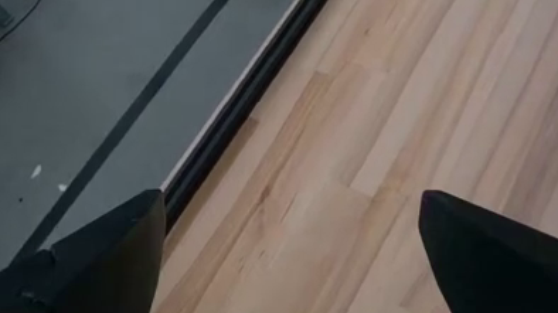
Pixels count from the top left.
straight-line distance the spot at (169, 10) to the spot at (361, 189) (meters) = 1.83
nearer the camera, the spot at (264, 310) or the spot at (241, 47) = spot at (264, 310)
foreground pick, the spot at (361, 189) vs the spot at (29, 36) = spot at (361, 189)
